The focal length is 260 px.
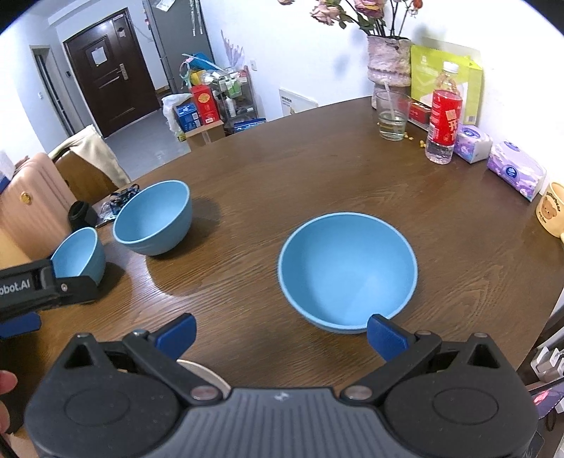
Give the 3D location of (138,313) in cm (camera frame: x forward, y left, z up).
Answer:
(34.5, 22.0, -9.0)

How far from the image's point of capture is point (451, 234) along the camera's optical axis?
1.147ft

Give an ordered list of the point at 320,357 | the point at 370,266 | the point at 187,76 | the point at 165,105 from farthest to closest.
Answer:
1. the point at 187,76
2. the point at 165,105
3. the point at 370,266
4. the point at 320,357

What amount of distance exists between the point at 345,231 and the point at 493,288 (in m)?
0.24

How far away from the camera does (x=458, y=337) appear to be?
0.26 metres

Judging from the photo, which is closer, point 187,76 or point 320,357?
point 320,357

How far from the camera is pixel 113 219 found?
1.661 feet

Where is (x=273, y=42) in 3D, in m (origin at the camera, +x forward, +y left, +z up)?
(1.123, 0.055, 1.203)

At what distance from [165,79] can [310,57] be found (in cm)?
387.7

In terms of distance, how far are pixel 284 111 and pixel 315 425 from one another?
5.552 ft

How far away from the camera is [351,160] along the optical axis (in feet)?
1.64

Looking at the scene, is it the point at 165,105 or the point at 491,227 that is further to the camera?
the point at 165,105

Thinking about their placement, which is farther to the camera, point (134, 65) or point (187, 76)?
point (134, 65)

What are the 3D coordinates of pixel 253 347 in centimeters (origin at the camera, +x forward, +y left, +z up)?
(29.5, 3.5, -10.9)

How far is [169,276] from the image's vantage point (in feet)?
1.25

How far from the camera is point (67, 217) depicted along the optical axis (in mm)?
464

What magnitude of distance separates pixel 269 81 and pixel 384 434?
1830 millimetres

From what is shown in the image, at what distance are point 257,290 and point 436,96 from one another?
471mm

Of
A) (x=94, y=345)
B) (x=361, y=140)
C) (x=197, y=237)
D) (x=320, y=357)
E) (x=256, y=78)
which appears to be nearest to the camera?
(x=94, y=345)

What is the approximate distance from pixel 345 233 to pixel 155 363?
28.3 centimetres

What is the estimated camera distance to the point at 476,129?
431 mm

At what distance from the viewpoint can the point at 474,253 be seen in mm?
320

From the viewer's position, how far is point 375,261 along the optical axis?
312 mm
